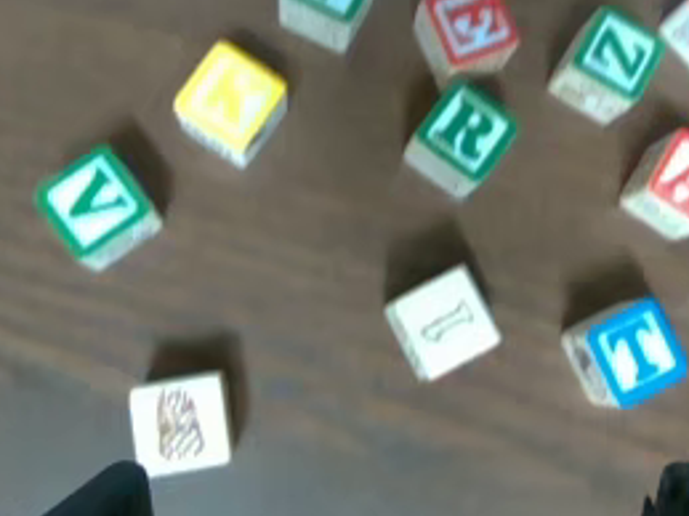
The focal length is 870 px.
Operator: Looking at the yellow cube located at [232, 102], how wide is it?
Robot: My estimate is 3.3 centimeters.
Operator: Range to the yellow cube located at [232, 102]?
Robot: That's 30.9 centimeters.
